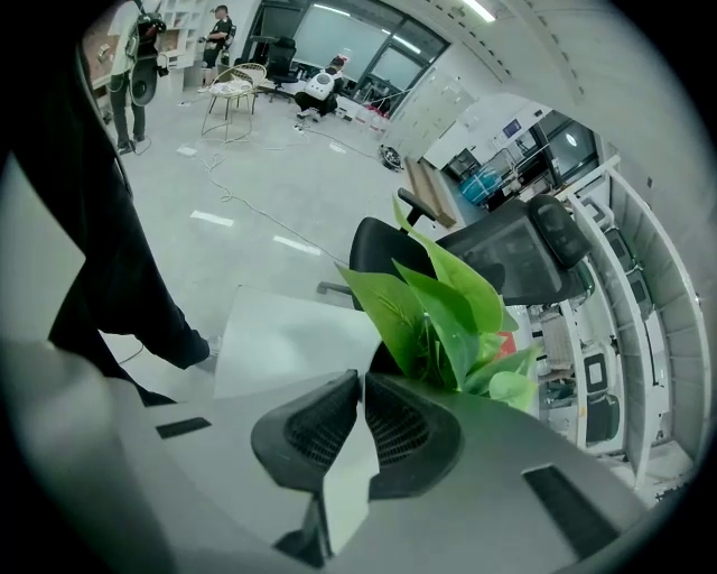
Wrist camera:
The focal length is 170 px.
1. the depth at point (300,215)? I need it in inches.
roughly 47.5 in
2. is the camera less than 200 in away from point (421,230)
yes
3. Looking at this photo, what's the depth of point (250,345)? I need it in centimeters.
roughly 14.6 cm
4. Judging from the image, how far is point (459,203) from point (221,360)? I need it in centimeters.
roughly 382.6 cm
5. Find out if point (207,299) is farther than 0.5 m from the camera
yes
